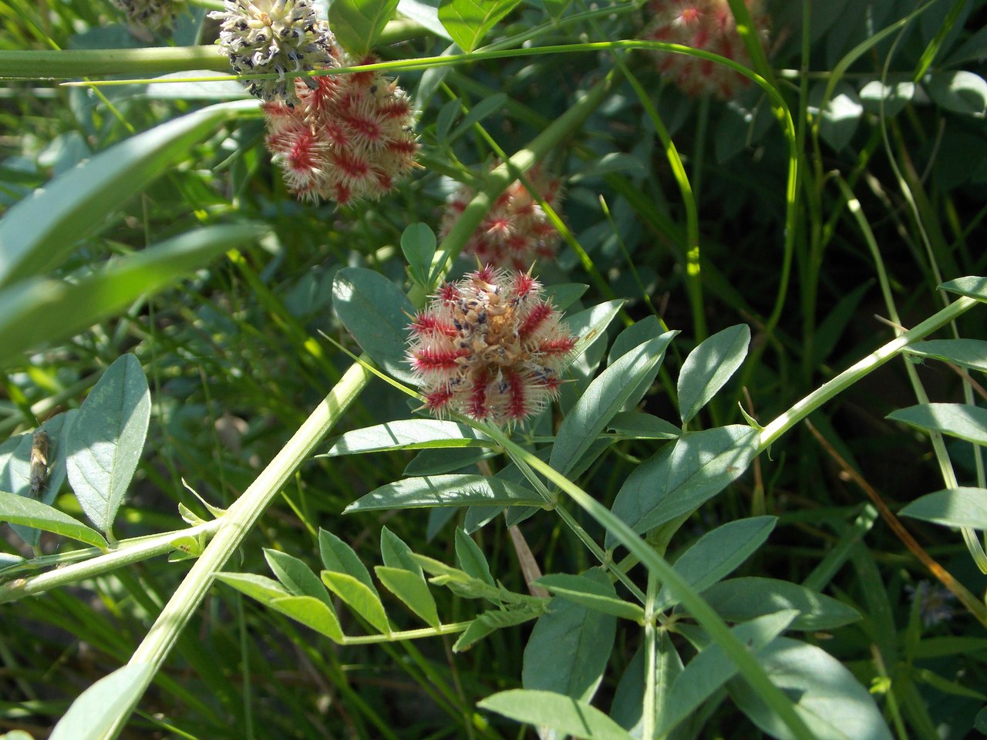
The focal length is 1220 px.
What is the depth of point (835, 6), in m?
0.257
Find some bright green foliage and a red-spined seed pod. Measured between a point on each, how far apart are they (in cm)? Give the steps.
Bright green foliage: at (108, 439), depth: about 20.6 cm
Red-spined seed pod: at (489, 348), depth: about 19.5 cm
Gap in the image plane: about 6.6 cm
Depth gap = 20.6 - 19.5 = 1.1 cm
Straight-line distance = sqrt(gap in the image plane^2 + depth gap^2) = sqrt(6.6^2 + 1.1^2) = 6.7 cm
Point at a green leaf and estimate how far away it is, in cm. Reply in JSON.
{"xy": [445, 493], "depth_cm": 19.3}
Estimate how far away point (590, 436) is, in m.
0.196
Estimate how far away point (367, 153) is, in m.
0.224
